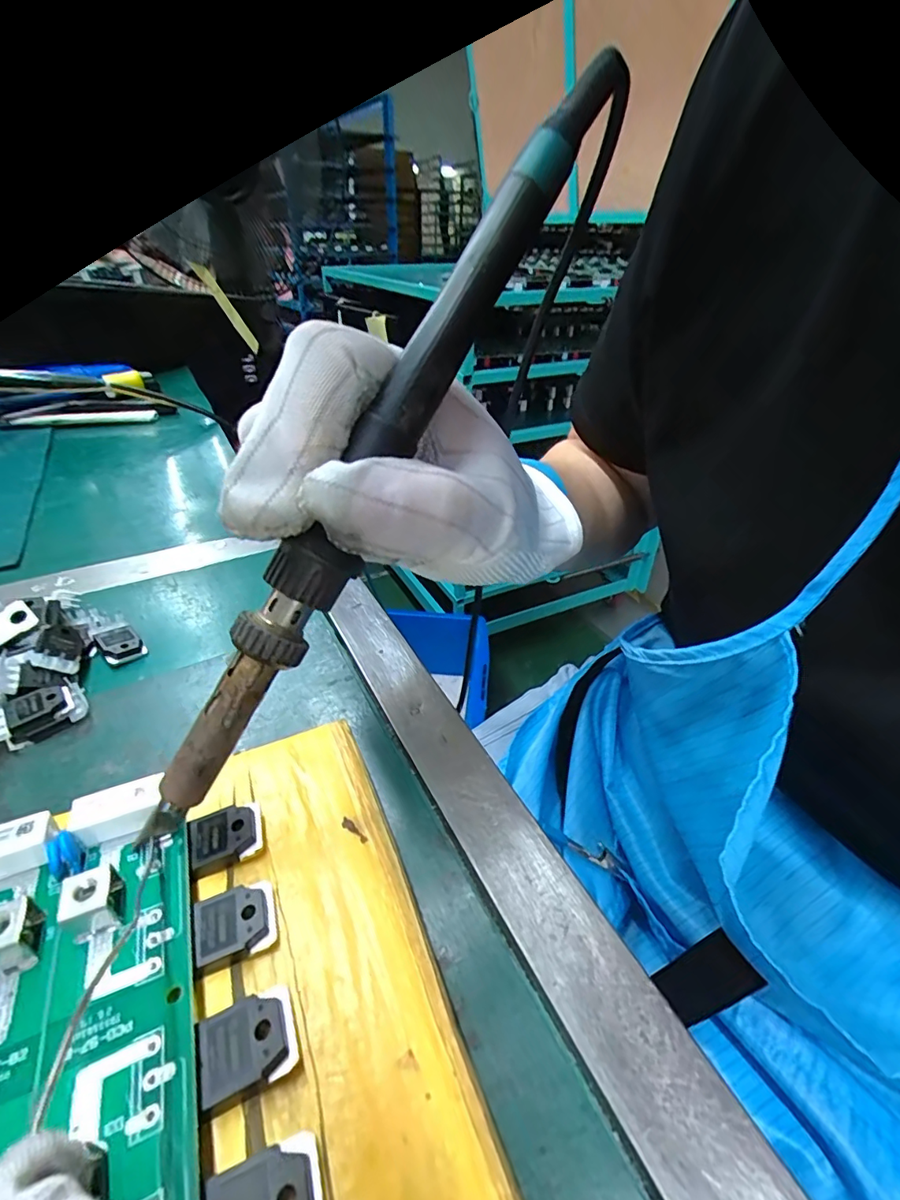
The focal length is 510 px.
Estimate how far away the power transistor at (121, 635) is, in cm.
23.6
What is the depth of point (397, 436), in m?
0.123
